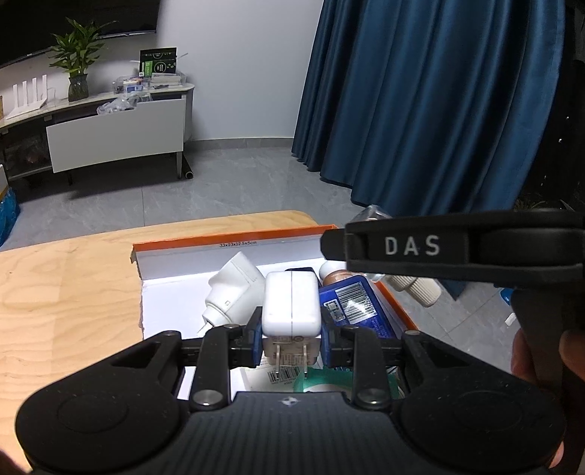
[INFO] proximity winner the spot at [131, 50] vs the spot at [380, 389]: the spot at [380, 389]
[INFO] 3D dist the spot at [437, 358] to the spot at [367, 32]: 146 cm
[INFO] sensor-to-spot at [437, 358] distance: 8 cm
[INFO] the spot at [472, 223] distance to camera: 7 cm
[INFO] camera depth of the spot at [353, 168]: 147 cm
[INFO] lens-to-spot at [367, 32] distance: 105 cm
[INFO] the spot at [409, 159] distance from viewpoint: 107 cm
